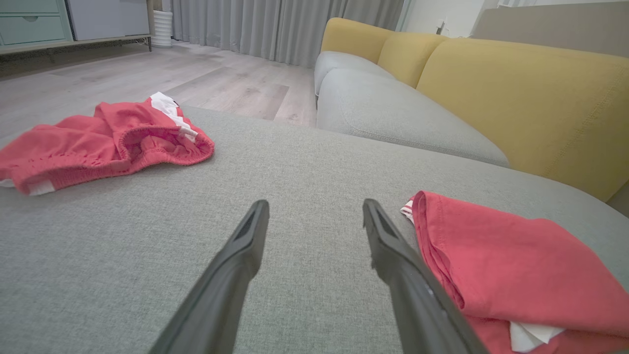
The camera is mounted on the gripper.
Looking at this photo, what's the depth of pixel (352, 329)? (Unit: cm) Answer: 17.1
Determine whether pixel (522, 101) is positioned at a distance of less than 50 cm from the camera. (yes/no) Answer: no
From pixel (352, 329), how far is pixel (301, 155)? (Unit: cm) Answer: 23.1
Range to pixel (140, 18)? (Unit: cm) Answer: 212.7
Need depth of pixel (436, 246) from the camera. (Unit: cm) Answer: 21.8
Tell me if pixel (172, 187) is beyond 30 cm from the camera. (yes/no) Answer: no
